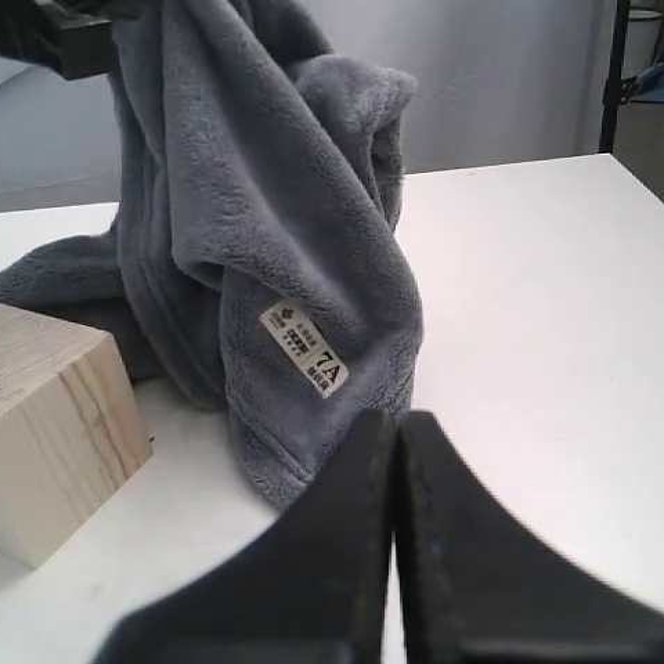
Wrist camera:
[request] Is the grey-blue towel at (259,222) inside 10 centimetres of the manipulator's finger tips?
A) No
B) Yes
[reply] A
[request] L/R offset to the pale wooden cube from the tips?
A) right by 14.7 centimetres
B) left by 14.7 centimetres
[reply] B
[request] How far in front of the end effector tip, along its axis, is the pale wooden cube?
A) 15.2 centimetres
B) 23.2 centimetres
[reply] A
